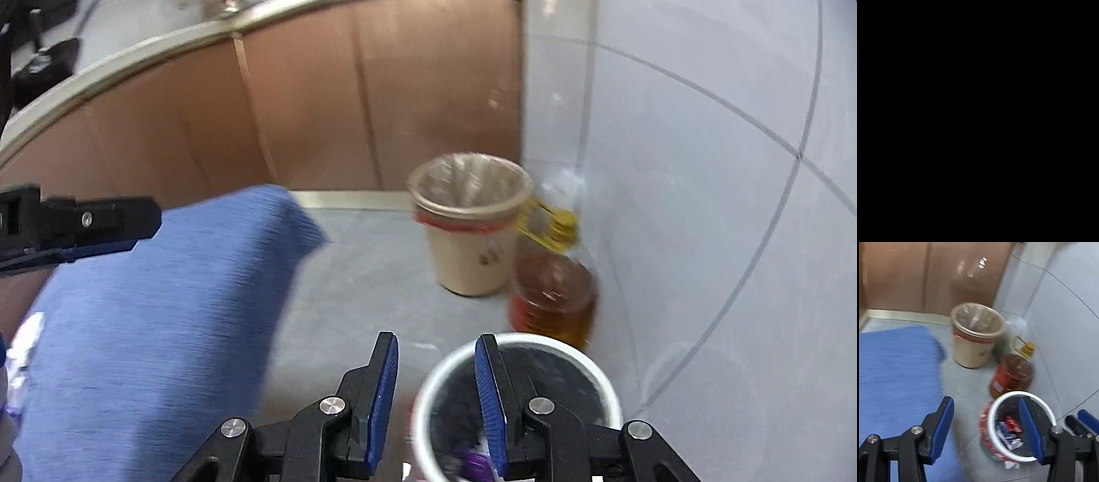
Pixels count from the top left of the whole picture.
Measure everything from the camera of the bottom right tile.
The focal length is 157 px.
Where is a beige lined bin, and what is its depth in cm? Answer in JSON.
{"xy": [976, 337], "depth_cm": 66.7}
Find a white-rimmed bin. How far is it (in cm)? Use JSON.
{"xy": [1002, 449], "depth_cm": 37.9}
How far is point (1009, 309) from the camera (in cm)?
79.7
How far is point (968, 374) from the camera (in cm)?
83.7
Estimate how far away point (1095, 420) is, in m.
0.182
